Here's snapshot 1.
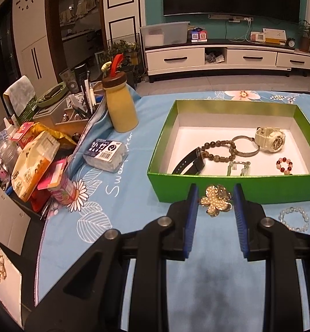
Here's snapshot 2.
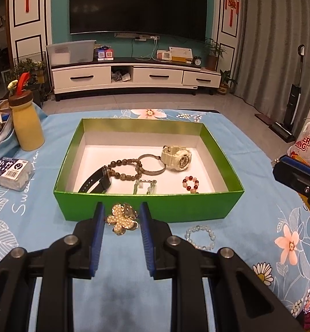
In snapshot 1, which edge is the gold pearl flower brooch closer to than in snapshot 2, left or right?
right
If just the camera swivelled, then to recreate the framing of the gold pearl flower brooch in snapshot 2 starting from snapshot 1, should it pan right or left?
right
